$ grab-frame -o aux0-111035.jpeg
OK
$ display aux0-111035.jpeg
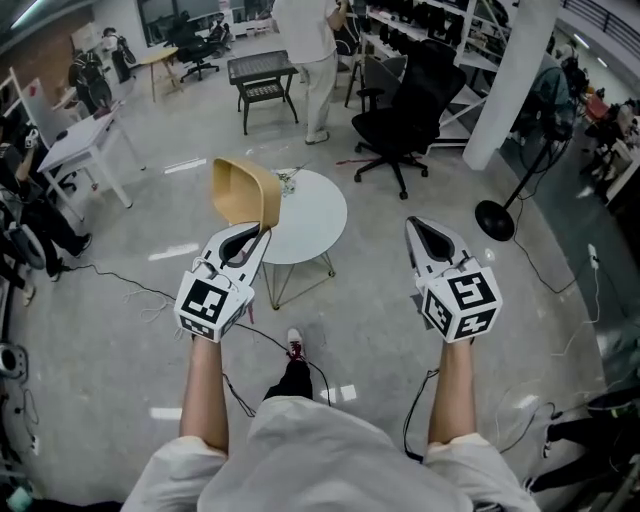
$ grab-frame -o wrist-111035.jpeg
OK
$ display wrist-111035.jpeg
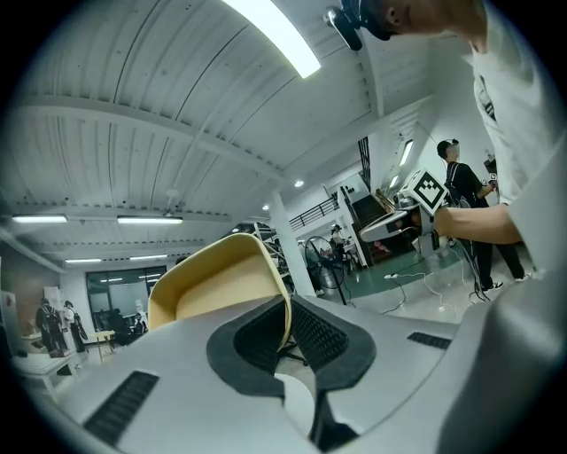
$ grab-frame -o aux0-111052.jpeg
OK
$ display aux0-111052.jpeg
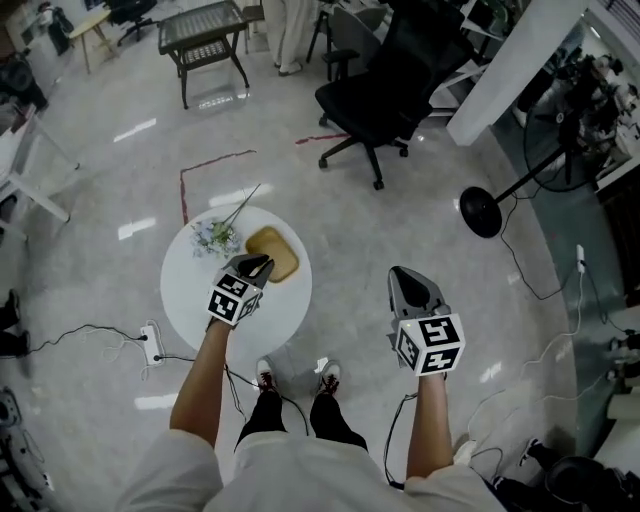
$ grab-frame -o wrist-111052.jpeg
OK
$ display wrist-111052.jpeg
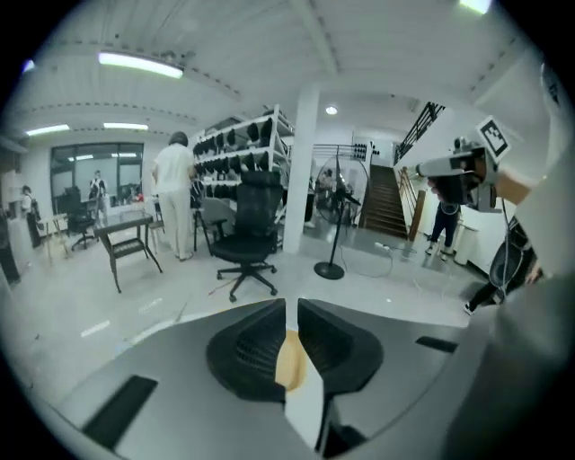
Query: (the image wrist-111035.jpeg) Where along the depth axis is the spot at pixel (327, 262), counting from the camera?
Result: 1.83 m or so.
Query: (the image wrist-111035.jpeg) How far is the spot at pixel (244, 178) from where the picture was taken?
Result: Somewhere near 2.52 m.
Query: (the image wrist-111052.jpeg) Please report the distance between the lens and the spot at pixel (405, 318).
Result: Depth: 0.99 m.
